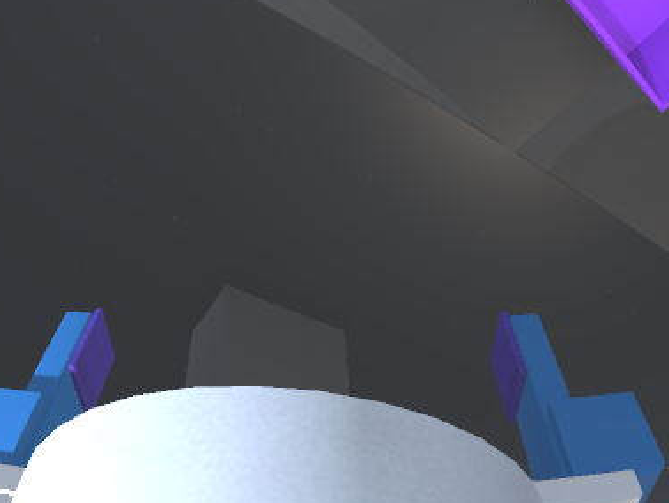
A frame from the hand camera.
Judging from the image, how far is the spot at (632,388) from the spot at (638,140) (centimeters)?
210cm
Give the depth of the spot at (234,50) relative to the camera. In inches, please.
50in
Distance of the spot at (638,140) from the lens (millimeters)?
496mm
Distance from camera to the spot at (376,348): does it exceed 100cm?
yep
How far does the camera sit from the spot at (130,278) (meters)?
1.73m
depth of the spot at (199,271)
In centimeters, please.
172cm
